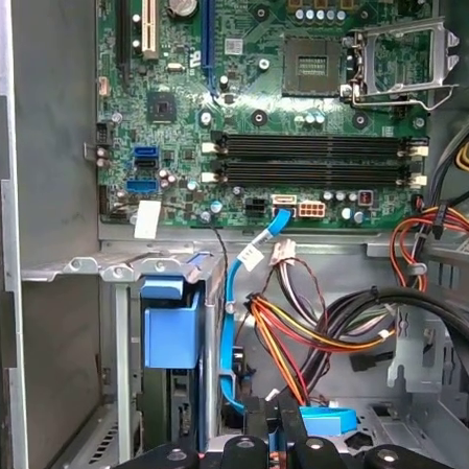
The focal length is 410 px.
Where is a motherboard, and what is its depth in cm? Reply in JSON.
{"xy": [228, 122], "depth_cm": 30.8}
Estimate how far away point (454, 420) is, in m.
0.262
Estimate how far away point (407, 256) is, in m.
0.302
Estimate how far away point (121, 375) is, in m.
0.184
